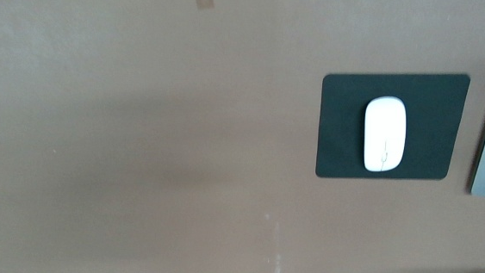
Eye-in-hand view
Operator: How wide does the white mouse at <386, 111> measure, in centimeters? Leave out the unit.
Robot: 5.8
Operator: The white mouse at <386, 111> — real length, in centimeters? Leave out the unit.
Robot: 11.0
